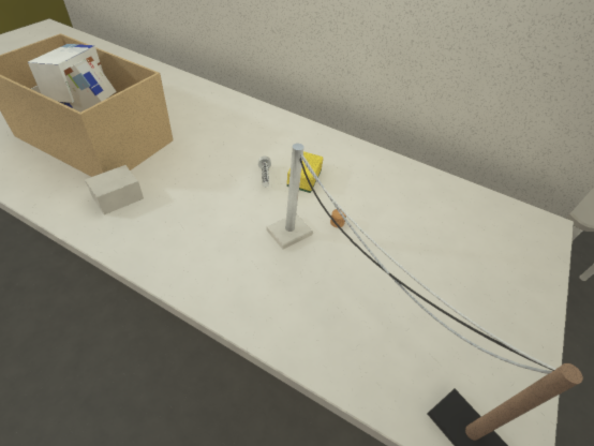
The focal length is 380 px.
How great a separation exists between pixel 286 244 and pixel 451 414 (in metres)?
0.384

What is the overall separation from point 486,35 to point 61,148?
91.9cm

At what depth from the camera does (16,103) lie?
0.777 meters

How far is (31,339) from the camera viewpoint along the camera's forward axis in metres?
1.277

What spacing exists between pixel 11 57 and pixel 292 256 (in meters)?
0.736

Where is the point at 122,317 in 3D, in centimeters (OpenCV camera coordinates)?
(-63.2, 34.6, 135.7)

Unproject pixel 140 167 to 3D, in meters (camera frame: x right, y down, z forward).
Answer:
(-0.351, -0.123, 0.850)

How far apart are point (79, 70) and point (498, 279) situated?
0.903 m

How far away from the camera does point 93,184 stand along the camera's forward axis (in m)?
0.732

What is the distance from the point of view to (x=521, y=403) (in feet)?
1.335

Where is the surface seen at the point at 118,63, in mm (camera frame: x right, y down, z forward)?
(-395, -351, 844)

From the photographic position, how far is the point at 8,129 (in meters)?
0.904

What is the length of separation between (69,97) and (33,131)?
0.135 m

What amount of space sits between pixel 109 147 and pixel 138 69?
191 mm

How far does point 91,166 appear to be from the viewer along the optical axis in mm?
786

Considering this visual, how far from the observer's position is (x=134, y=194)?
763mm

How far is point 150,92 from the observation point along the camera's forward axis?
80.2 cm

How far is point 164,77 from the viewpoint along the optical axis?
1128mm
